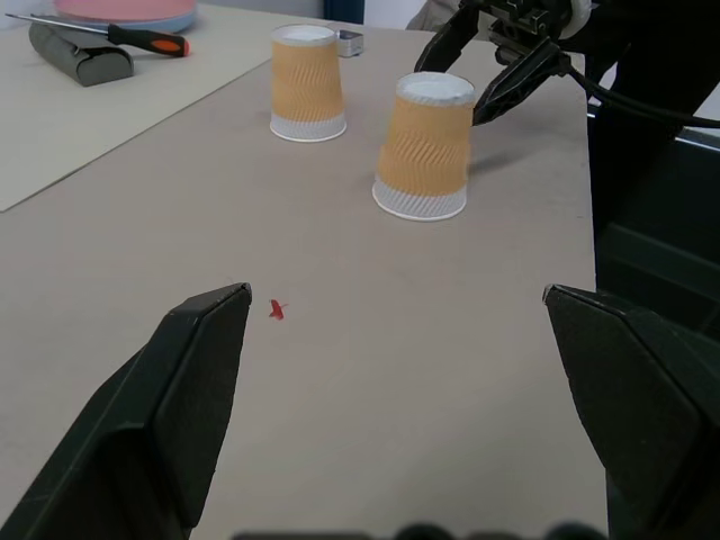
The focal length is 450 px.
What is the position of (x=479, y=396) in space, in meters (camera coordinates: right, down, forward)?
(0.056, 0.057, 0.209)

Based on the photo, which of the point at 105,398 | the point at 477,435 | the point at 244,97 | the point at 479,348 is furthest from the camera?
the point at 244,97

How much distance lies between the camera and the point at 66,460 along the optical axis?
0.056m

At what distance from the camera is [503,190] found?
0.348 metres

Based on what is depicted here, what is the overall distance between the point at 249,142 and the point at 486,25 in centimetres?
22.4

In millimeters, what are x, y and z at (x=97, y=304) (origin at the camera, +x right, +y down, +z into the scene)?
(-144, 17, 243)

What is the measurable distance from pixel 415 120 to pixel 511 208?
103 millimetres

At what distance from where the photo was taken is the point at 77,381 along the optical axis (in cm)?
20.7

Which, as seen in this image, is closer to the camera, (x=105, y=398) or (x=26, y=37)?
(x=105, y=398)

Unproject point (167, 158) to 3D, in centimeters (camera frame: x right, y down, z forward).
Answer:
(-15.9, -9.5, 36.5)

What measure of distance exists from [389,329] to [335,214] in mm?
111

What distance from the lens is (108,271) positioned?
0.861 feet

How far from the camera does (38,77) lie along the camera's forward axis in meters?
0.493

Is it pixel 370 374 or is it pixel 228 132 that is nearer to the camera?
pixel 370 374

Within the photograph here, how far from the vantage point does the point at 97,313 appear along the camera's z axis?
238mm

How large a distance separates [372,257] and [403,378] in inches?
3.61

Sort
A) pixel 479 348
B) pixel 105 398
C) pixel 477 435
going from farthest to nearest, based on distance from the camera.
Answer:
pixel 479 348, pixel 477 435, pixel 105 398

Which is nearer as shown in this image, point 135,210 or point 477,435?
point 477,435

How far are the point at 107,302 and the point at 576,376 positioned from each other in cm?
24.0

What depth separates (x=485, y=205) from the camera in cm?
33.3

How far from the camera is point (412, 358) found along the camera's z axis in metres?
0.225

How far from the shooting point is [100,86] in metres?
0.480

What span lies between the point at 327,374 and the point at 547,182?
0.252m
